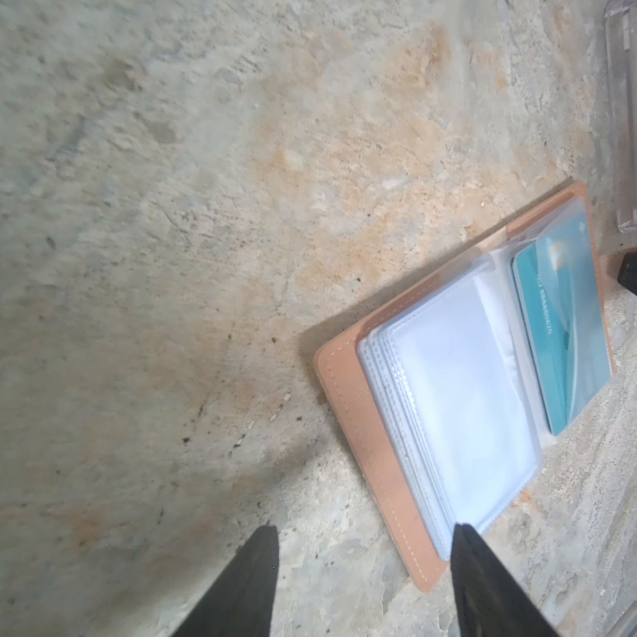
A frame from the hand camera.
Prompt: What's the gripper-frame vertical offset between the gripper's line and the teal credit card seen at (554, 266)?
Response: Moving 40 millimeters up aligns it.

Prompt: In which lateral direction, left or right, does the teal credit card seen at (554, 266) sit relative to the gripper?
Response: Right, that's it.

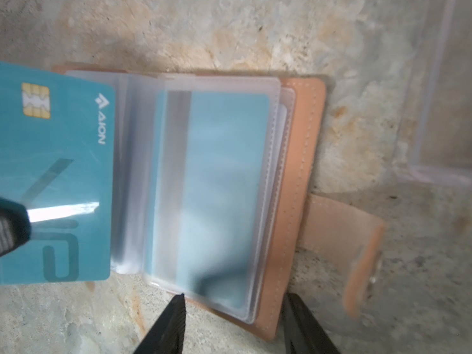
Prompt: What's the gripper-frame vertical offset between the gripper's line and the teal credit card seen at (28, 123)?
Response: Moving 69 millimeters up aligns it.

Prompt: In which lateral direction, left or right, does the teal credit card seen at (28, 123) sit relative to the gripper?
Response: Left, that's it.

